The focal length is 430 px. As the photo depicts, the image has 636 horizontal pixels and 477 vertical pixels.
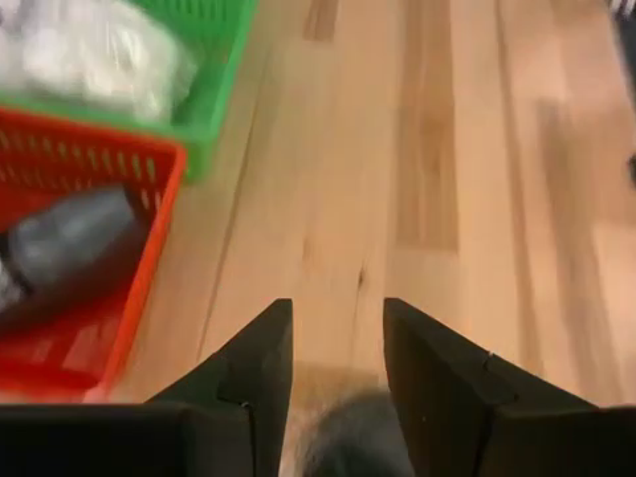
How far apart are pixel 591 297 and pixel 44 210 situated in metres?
0.29

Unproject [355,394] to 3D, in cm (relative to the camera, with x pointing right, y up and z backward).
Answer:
(1.8, -7.6, -20.9)

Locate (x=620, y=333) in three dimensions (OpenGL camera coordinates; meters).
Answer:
(0.170, -0.053, -0.243)

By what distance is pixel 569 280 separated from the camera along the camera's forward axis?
0.832 feet

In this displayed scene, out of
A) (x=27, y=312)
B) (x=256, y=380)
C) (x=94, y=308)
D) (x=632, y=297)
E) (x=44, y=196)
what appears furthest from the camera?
(x=632, y=297)

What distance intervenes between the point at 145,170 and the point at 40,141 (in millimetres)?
49

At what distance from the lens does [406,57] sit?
316 mm

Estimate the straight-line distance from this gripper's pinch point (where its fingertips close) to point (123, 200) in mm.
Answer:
126

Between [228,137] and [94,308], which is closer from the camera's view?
[94,308]

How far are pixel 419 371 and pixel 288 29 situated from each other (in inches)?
11.59

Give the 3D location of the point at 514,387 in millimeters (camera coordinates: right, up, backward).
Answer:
(29, -22, -63)

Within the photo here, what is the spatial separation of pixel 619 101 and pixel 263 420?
376mm

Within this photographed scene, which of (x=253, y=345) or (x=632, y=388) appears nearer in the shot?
(x=253, y=345)

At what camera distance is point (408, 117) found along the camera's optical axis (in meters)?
0.29

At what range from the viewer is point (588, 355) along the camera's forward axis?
0.770ft

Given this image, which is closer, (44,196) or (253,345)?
(253,345)

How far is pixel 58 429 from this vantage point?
0.03 metres

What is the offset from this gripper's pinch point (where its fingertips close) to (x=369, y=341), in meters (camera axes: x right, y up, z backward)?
(0.019, -0.033, -0.112)

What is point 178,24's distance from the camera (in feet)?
0.86

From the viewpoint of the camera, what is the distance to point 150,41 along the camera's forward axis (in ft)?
0.77

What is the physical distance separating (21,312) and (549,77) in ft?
1.21

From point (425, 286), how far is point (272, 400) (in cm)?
18.3

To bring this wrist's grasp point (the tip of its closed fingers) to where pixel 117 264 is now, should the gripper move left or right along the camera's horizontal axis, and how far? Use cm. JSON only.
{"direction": "left", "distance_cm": 9.7}

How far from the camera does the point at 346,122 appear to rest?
0.28 m

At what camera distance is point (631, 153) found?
0.999 ft

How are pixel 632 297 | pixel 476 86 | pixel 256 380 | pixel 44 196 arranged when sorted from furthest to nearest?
1. pixel 476 86
2. pixel 632 297
3. pixel 44 196
4. pixel 256 380

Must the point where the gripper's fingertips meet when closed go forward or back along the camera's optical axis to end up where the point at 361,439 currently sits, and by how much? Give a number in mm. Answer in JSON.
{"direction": "forward", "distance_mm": 91}
